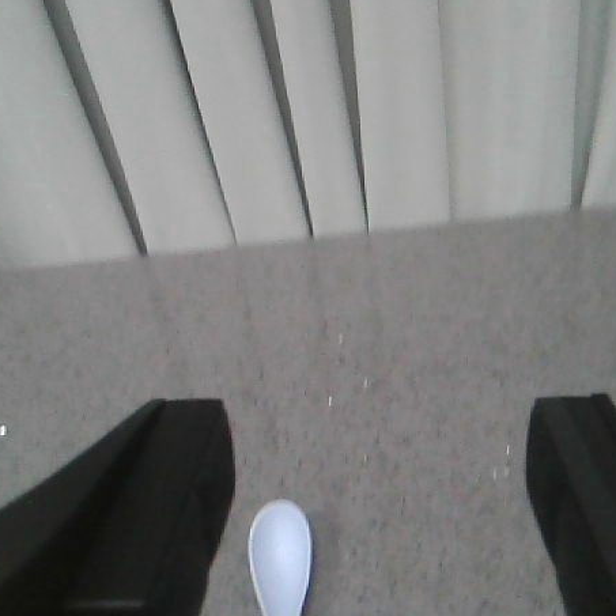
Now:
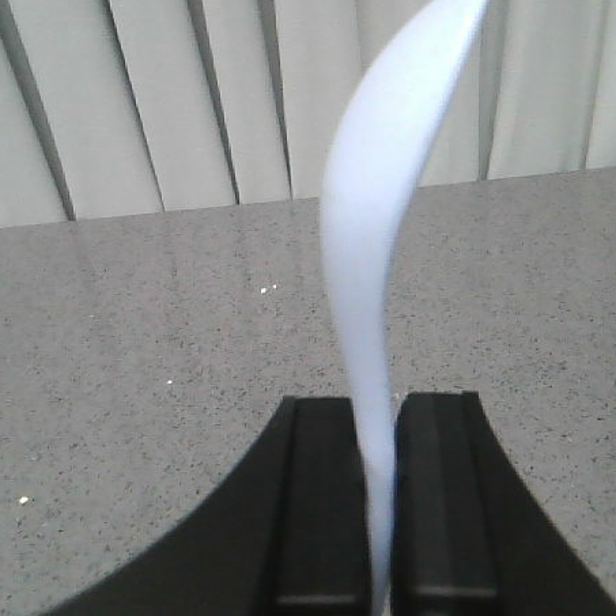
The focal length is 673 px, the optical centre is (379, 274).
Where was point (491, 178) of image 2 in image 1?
[586, 209]
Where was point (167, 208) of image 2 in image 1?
[240, 243]
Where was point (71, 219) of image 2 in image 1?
[143, 254]
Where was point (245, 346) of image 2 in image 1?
[323, 405]
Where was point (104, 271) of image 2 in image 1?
[176, 313]
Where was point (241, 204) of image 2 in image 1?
[315, 239]
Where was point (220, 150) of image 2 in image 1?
[295, 182]
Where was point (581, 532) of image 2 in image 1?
out of view
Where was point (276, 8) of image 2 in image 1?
[356, 34]
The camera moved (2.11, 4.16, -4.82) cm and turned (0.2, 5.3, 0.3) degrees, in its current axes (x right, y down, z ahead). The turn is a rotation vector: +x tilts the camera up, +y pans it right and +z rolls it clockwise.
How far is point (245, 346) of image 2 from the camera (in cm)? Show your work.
Match in image 1: (323, 405)
Lens distortion: small
Without the rotation = (323, 405) rotated by (-0.2, -5.3, -0.3) degrees = (260, 409)
Parallax in y = 409 − 346 = 63 px
Pixels from centre = 409 − 274 = 135 px
Depth = (focal length × move down − pixels from centre × move ahead) / parallax = (673 × 4.16 − 135 × (-4.82)) / 63 = (2799.68 − (-650.7)) / 63 = 3450.38 / 63 = 54.8 cm
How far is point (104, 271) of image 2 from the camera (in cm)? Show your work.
Match in image 1: (176, 313)
Lens distortion: small
Without the rotation = (176, 313) rotated by (-0.2, -5.3, -0.3) degrees = (106, 318)
Parallax in y = 318 − 271 = 47 px
Pixels from centre = 318 − 274 = 44 px
Depth = (focal length × move down − pixels from centre × move ahead) / parallax = (673 × 4.16 − 44 × (-4.82)) / 47 = (2799.68 − (-212.08)) / 47 = 3011.76 / 47 = 64.1 cm
